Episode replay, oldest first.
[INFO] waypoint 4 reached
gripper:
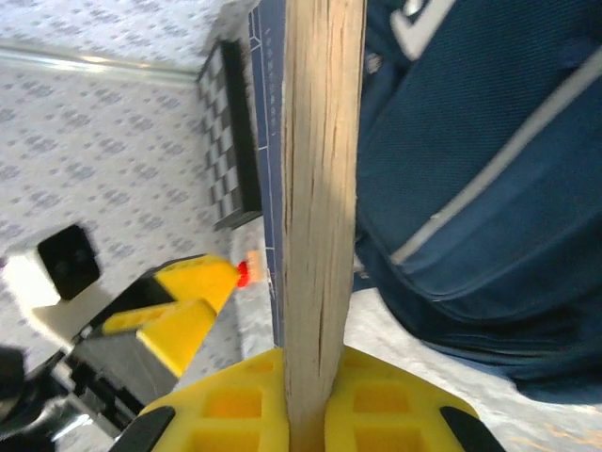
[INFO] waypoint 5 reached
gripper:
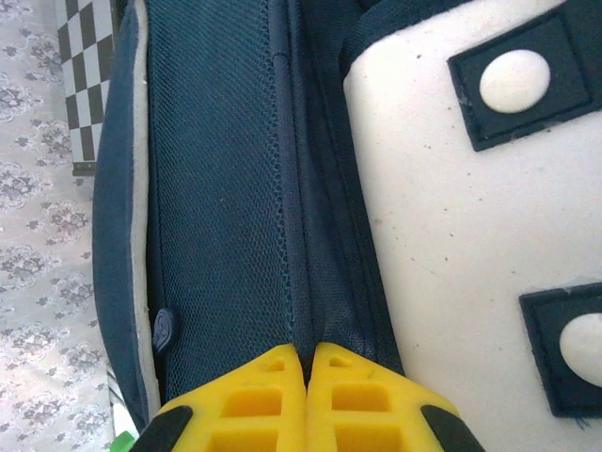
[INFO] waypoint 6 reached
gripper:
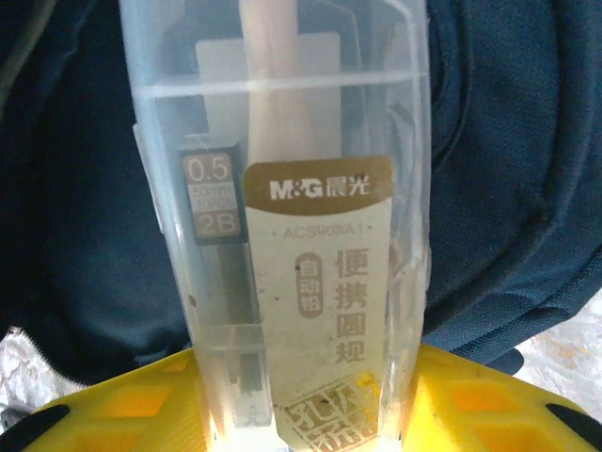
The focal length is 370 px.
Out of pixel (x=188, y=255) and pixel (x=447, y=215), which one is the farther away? pixel (x=447, y=215)
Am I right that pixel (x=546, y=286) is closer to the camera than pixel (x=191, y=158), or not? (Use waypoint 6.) Nope
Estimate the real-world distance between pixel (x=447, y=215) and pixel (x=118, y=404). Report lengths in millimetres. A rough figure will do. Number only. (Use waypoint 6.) 110
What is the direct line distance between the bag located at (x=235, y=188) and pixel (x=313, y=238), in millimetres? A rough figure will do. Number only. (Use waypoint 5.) 33
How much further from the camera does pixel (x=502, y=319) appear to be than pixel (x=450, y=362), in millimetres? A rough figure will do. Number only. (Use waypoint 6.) 60
